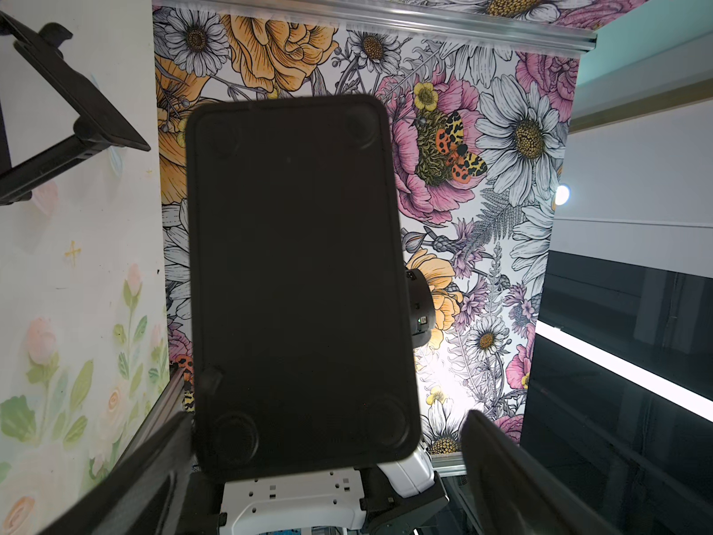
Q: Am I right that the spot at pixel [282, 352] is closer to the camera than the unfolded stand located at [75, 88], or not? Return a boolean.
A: True
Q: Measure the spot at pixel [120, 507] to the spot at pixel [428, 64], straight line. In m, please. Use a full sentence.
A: The segment joining the spot at pixel [120, 507] and the spot at pixel [428, 64] has a length of 0.811 metres.
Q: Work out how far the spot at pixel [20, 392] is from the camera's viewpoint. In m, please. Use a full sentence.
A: The picture puts the spot at pixel [20, 392] at a depth of 0.242 metres.
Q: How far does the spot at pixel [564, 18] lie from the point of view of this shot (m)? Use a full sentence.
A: In camera coordinates, the spot at pixel [564, 18] has a depth of 0.677 metres.
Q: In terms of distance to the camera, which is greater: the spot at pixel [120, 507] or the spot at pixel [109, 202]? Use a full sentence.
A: Comparing the spot at pixel [109, 202] and the spot at pixel [120, 507], the more distant object is the spot at pixel [109, 202].
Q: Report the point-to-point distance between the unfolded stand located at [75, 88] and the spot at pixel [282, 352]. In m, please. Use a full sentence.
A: The straight-line distance between the unfolded stand located at [75, 88] and the spot at pixel [282, 352] is 0.241 metres.
